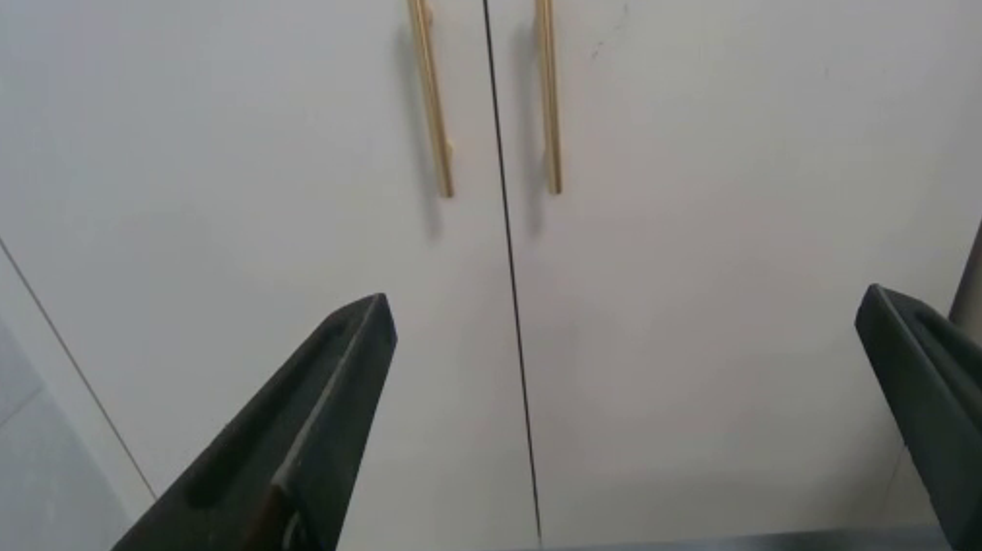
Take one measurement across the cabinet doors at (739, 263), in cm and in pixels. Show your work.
Real size ≈ 40.5 cm
Opposite edges: (515, 263), (965, 263)
Size in pixels = 965 - 515 = 450 px
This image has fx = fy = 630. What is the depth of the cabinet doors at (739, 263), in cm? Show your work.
Distance from the camera = focal length × real size / size in pixels = 630 × 40.5 / 450 = 56.7 cm
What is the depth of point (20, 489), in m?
0.531
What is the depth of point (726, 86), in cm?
45.3
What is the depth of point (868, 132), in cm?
48.5
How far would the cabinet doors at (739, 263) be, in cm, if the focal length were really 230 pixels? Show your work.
Distance from the camera = focal length × real size / size in pixels = 230 × 40.5 / 450 = 20.7 cm
